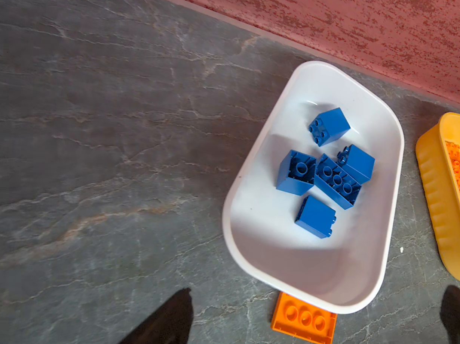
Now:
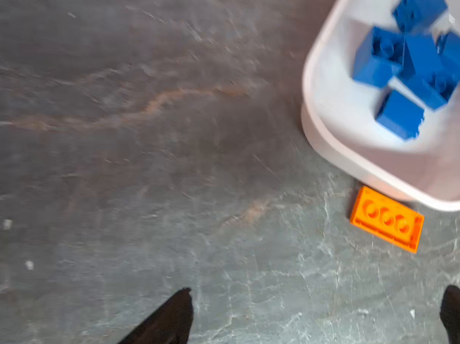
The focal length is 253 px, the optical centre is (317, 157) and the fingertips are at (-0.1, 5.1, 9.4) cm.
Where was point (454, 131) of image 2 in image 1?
[360, 227]
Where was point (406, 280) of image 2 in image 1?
out of view
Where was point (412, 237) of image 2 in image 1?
[328, 332]
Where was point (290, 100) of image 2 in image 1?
[216, 212]
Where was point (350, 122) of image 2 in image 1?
[272, 226]
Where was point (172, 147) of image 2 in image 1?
[89, 276]
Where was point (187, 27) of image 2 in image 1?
[117, 152]
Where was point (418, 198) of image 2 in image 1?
[321, 306]
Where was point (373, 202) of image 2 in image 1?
[292, 302]
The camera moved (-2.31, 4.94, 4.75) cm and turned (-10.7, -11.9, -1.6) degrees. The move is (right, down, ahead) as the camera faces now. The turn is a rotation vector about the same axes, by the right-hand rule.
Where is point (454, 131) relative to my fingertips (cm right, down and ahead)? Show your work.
Same point in image 1: (360, 227)
Lens distortion: small, but non-square pixels can throw off triangulation
Estimated depth ≈ 25.1 cm
Right of the camera ≈ 13.6 cm
Down from the camera ≈ -2.4 cm
Offset = (right, down, depth) − fingertips = (13.6, -2.4, 25.1) − (-0.1, 5.1, 9.4) = (13.7, -7.5, 15.7) cm
If I closed now, would that point be between the fingertips? no
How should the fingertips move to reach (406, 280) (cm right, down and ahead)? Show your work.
Same point in image 1: out of view, so can't triangulate
Estimated depth ≈ 22.9 cm
Right of the camera ≈ 8.0 cm
Down from the camera ≈ 10.4 cm
Offset = (right, down, depth) − fingertips = (8.0, 10.4, 22.9) − (-0.1, 5.1, 9.4) = (8.1, 5.3, 13.5) cm
If I closed now, would that point be between the fingertips? no
